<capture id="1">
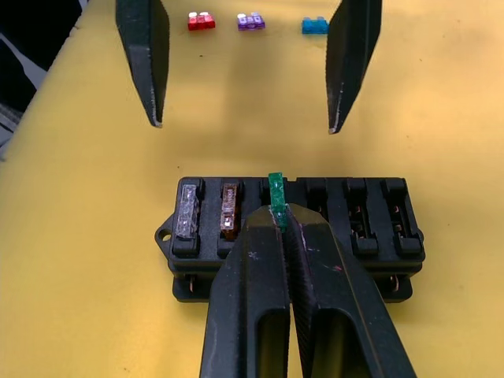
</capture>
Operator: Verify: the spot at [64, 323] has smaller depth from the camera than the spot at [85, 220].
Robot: Yes
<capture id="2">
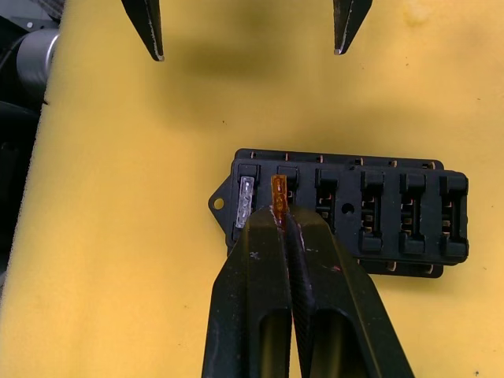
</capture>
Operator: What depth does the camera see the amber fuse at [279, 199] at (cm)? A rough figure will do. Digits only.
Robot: 10
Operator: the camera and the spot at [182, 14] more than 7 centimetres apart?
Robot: Yes
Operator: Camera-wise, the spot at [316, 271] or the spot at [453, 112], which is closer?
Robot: spot at [316, 271]
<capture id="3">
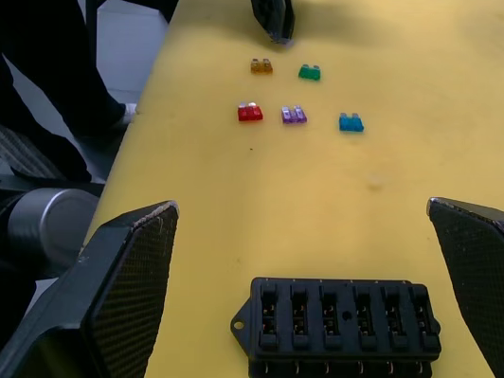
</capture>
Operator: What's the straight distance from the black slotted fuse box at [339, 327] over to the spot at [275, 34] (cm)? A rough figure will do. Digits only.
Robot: 26
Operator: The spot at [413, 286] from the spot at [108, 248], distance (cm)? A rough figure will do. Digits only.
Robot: 16
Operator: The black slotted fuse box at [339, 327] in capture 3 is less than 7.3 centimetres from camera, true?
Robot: No
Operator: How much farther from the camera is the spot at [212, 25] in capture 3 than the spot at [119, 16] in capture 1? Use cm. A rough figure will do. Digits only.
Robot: 25
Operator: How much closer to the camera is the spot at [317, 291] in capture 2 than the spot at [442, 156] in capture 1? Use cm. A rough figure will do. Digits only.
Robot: 11
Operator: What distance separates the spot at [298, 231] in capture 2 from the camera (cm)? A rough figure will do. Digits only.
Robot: 8
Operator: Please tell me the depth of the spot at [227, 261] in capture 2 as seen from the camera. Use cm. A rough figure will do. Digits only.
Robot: 7
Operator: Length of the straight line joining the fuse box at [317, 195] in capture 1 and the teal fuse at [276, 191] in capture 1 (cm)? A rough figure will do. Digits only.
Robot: 2
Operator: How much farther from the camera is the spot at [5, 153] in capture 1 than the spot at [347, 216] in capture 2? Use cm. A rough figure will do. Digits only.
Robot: 5
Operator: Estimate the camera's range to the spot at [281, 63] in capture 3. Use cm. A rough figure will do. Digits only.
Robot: 33
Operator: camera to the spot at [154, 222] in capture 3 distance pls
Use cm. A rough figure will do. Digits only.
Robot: 8
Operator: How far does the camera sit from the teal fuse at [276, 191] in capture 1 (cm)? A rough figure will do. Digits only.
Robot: 10
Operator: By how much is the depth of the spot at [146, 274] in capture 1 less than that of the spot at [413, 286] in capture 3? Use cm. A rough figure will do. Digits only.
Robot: 5
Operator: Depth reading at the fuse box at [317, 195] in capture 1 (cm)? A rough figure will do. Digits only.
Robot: 12
